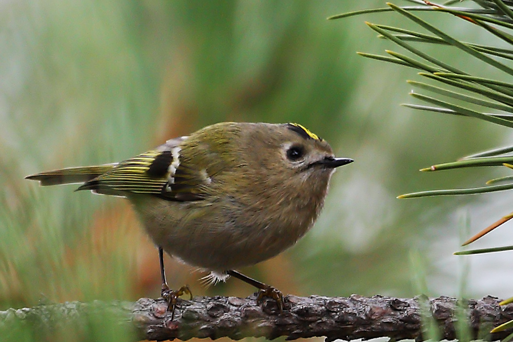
Q1. What width must the gripper clear to close on the small bird at (x=220, y=193), in inches?
A1. 1.6 inches

Q2. Depth of the small bird at (x=220, y=193) from the viewer, in inches?
A2. 9.6 inches

